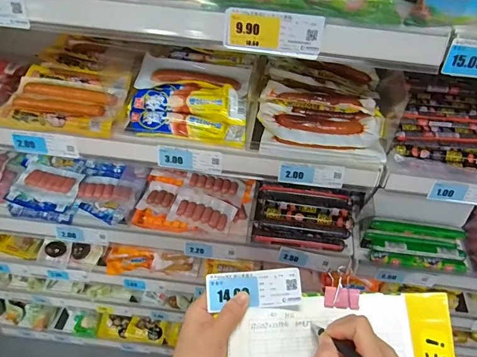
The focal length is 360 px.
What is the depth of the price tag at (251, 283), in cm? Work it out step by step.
Edge pixels: (206, 294), (301, 287)
Actual size ≈ 10.1 cm
Apparent size = √((301 - 206)² + (294 - 287)²) = 95 px
Depth = focal length · actual size / apparent size = 360 · 10.1 / 95 = 38.3 cm
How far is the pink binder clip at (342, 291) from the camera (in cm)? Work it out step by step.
Edge pixels: (342, 272), (342, 309)
Actual size ≈ 4.1 cm
Apparent size = 309 - 272 = 37 px
Depth = focal length · actual size / apparent size = 360 · 4.1 / 37 = 39.9 cm
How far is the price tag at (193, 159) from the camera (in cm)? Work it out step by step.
Edge pixels: (157, 157), (222, 163)
Actual size ≈ 10.1 cm
Apparent size = √((222 - 157)² + (163 - 157)²) = 65 px
Depth = focal length · actual size / apparent size = 360 · 10.1 / 65 = 55.9 cm
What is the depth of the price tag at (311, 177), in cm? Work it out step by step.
Edge pixels: (278, 173), (343, 178)
Actual size ≈ 10.1 cm
Apparent size = √((343 - 278)² + (178 - 173)²) = 65 px
Depth = focal length · actual size / apparent size = 360 · 10.1 / 65 = 55.9 cm
